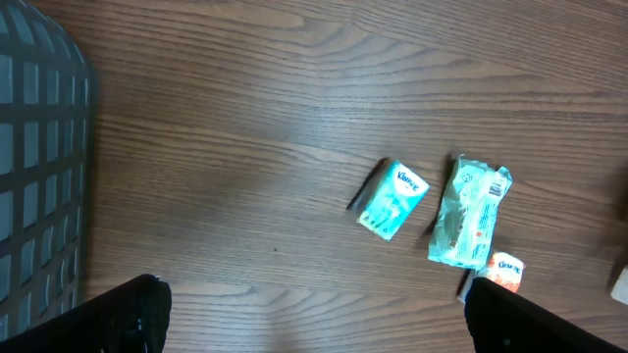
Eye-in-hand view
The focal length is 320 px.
farther from lens, the spot at <596, 270> or the spot at <193, 200> = spot at <596, 270>
camera depth of the spot at <353, 321> (inches) = 14.9
range to the spot at <552, 65> (inches) = 14.2
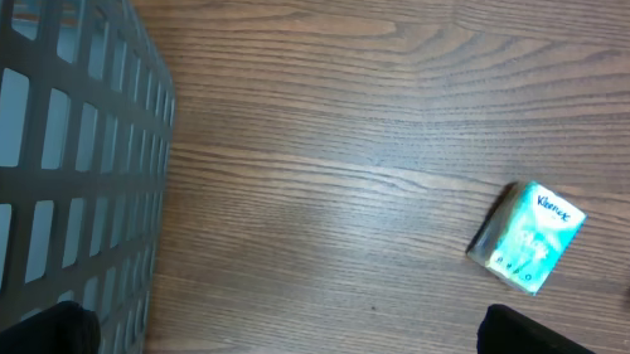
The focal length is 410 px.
camera depth of the spot at <392, 150> (inches) = 13.6
range to the spot at <592, 90> (inches) = 14.0
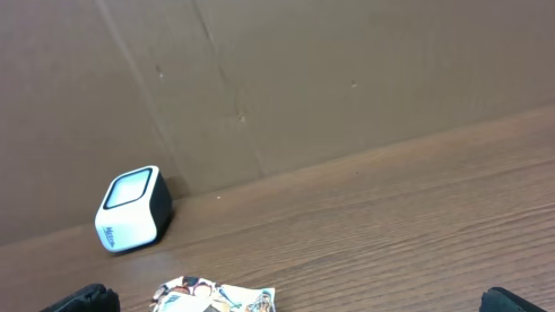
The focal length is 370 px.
camera depth of the spot at <150, 199> (inches) = 22.5
range to the spot at <286, 187> (inches) = 23.7
